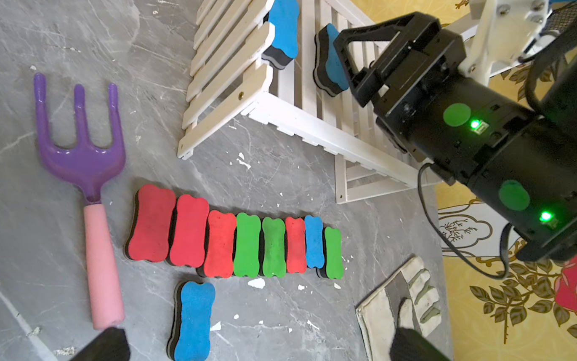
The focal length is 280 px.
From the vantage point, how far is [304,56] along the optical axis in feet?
1.01

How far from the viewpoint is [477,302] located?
0.73m

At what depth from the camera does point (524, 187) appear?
178mm

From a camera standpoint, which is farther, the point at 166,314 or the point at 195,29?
the point at 195,29

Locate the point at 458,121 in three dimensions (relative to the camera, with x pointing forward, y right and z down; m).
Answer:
(0.204, 0.112, -0.036)

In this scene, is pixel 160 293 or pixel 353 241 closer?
pixel 160 293

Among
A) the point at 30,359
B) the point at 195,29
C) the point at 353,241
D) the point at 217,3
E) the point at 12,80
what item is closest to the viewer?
the point at 30,359

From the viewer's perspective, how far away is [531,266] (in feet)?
2.24

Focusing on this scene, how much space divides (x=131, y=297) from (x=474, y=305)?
0.78 meters

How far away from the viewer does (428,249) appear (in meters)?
0.69

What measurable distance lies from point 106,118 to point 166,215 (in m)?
0.12

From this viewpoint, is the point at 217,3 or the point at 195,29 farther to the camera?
the point at 195,29

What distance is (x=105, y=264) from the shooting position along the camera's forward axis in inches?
9.12

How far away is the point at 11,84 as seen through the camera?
0.23 meters

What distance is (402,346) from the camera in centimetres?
9.2

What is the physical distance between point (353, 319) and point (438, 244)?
37.6 centimetres

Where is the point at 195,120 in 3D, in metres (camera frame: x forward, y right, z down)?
(0.319, -0.110, -0.066)

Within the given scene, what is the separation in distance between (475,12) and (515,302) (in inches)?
26.49

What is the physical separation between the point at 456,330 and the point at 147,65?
2.802ft

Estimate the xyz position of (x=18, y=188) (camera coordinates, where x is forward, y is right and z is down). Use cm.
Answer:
(21.5, -23.2, 0.7)

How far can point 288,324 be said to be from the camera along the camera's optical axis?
0.38 m

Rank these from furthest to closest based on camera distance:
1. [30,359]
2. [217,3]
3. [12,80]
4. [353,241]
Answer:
[353,241]
[217,3]
[12,80]
[30,359]

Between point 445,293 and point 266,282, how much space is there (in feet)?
1.73
